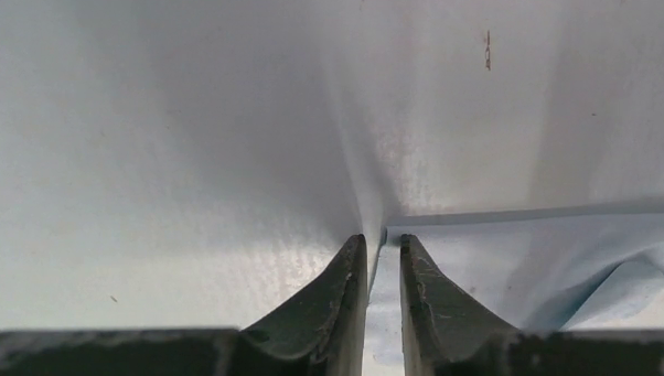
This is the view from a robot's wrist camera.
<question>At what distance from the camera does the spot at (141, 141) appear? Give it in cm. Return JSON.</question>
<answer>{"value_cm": 12}</answer>
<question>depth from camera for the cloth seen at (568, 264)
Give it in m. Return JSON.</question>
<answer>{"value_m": 0.17}</answer>
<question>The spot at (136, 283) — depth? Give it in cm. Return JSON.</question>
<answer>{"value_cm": 14}</answer>
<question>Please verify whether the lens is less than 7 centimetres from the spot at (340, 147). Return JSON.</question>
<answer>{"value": false}</answer>
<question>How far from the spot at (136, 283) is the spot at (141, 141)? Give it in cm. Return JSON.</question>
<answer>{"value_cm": 5}</answer>
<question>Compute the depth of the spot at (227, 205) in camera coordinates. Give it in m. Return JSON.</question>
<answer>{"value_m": 0.14}</answer>
